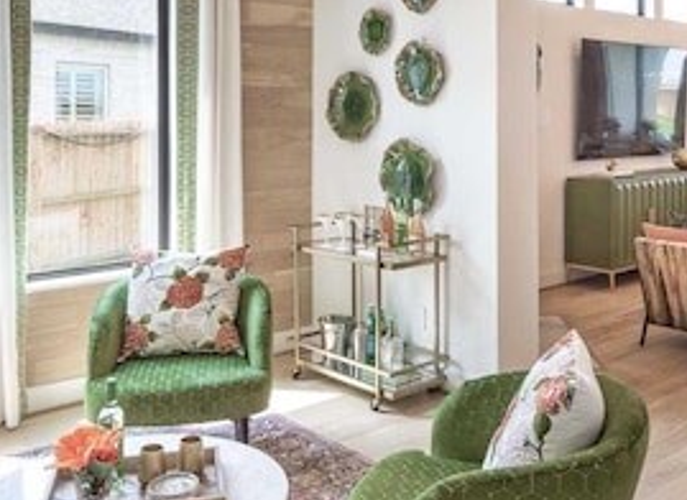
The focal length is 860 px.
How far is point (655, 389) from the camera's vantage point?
4.63 m

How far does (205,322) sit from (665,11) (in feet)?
21.9

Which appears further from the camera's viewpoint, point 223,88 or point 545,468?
point 223,88

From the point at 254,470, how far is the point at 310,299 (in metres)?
2.89

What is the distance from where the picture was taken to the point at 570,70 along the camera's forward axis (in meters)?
7.55

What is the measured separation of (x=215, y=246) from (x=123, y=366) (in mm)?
1361

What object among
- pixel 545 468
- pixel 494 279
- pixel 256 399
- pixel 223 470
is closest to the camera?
pixel 545 468

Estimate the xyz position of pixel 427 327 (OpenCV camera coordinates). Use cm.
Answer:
(48, 43, 477)

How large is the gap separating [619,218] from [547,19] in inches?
71.7

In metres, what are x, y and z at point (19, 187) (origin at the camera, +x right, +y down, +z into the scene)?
(-1.54, -0.30, 4.25)

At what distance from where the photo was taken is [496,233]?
4323mm

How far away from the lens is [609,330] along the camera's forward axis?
19.6 feet

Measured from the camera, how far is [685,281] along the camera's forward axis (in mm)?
5059

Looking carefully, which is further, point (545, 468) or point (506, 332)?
point (506, 332)

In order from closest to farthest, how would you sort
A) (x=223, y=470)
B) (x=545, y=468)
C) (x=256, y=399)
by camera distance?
(x=545, y=468), (x=223, y=470), (x=256, y=399)

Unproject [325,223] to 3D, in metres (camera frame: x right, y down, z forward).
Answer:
(-0.10, -0.16, 5.20)

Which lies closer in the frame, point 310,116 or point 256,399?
point 256,399

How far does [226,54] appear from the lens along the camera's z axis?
16.0 ft

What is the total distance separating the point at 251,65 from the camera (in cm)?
508

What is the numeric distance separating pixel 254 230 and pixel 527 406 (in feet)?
10.7

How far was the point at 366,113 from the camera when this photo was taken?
196 inches

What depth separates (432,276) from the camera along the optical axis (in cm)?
463

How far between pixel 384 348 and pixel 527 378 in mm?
2195
